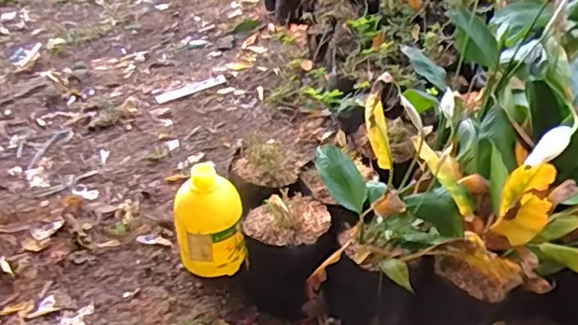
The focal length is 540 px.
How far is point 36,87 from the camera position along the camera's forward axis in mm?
1747

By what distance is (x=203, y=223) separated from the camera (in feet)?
3.17

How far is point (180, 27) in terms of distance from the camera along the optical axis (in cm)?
195.7

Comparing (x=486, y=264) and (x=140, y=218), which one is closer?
(x=486, y=264)

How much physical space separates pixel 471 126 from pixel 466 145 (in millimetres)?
35

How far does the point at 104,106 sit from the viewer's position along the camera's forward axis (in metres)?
1.62

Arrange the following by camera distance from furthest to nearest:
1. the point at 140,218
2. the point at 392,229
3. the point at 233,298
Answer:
1. the point at 140,218
2. the point at 233,298
3. the point at 392,229

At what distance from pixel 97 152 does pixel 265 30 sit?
2.346 ft

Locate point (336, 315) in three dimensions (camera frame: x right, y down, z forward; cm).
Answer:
(8.3, 27.0, 95.3)

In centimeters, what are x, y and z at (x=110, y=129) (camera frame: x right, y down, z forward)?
(-50.8, -9.5, 154.0)

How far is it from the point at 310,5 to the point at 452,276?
1.02 m

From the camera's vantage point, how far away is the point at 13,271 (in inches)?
44.22

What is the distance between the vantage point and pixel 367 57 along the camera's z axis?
4.518 feet

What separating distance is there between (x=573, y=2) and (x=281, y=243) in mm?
790

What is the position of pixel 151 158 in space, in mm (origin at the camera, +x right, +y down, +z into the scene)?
(-354, -11, 1393)

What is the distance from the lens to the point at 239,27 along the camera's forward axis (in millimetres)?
1911

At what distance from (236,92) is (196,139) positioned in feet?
0.70

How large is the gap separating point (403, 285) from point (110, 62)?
53.28 inches

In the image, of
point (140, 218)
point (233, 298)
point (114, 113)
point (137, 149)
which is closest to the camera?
point (233, 298)

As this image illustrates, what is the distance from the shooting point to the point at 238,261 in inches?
41.08

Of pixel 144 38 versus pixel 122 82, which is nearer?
pixel 122 82

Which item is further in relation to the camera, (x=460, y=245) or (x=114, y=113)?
(x=114, y=113)

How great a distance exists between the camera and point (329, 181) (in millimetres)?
929
